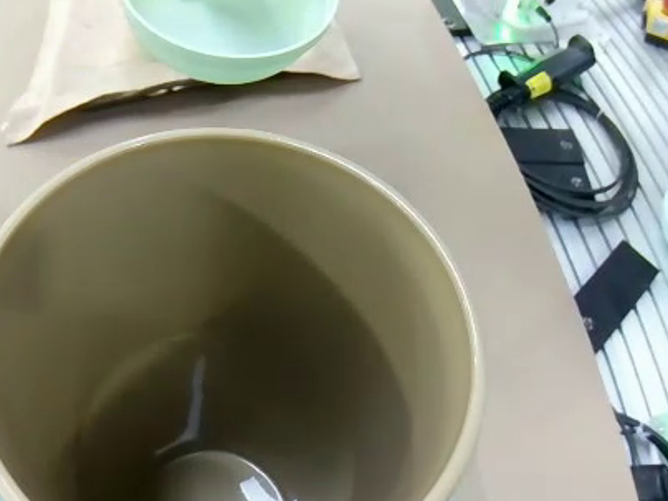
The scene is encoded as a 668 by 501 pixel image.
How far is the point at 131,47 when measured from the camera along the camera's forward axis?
0.65 metres

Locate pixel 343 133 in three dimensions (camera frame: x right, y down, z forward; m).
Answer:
(0.010, -0.112, 0.568)

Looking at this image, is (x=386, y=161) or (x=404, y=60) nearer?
(x=386, y=161)

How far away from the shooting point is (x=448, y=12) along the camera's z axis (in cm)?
90.9

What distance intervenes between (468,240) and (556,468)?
0.656 ft

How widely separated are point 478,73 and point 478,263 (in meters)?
0.45

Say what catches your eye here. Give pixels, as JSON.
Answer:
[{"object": "tan cup", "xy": [217, 371]}]

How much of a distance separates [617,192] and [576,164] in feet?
0.21

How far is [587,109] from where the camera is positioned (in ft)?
2.60

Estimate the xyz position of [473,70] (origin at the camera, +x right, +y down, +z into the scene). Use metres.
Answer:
(0.208, -0.265, 0.843)

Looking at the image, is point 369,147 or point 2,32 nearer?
point 369,147

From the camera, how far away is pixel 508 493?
1.254 feet

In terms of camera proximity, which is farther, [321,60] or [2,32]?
[2,32]

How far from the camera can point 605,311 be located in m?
0.60

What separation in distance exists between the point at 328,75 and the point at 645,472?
0.51m

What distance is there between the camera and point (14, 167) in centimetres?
55.7

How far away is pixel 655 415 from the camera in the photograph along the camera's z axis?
543 millimetres

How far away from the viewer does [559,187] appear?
0.70 meters
